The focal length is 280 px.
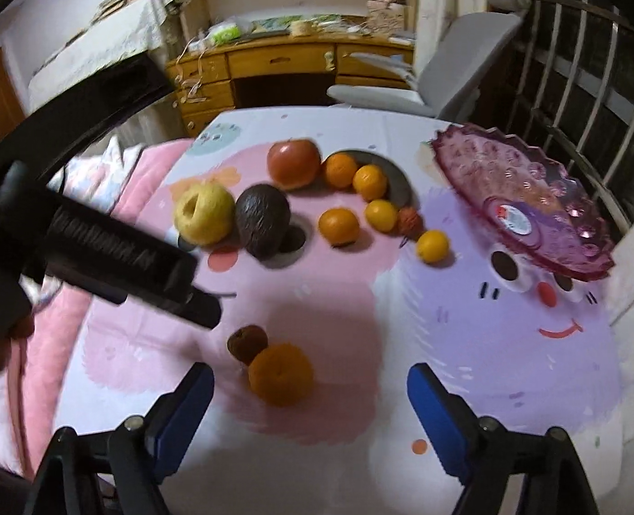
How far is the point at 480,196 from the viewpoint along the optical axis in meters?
0.33

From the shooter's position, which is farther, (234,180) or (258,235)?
(234,180)

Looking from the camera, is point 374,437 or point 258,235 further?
point 258,235

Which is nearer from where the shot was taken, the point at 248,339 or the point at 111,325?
the point at 248,339

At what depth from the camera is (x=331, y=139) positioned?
42.2 centimetres

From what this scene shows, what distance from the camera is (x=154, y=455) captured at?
0.06m

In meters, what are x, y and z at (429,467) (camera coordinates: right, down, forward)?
(0.087, 0.154, 0.152)

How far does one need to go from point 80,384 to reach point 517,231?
54.3 cm

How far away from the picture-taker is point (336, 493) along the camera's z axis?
146 mm

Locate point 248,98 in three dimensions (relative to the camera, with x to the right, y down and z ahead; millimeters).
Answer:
(-355, -864, 1285)

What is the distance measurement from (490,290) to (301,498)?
0.842 feet

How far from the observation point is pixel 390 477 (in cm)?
15.1

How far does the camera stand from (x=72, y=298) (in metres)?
0.41

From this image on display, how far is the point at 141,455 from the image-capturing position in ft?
0.18

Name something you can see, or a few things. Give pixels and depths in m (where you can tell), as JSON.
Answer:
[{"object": "pink glass bowl", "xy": [523, 199]}, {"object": "grey chair", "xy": [445, 81], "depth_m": 0.596}, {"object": "barred window", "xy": [604, 81]}, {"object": "wooden desk", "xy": [282, 68], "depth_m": 1.032}]

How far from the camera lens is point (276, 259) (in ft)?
0.90

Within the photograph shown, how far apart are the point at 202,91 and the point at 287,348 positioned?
1413 millimetres

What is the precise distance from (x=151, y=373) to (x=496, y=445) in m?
0.26
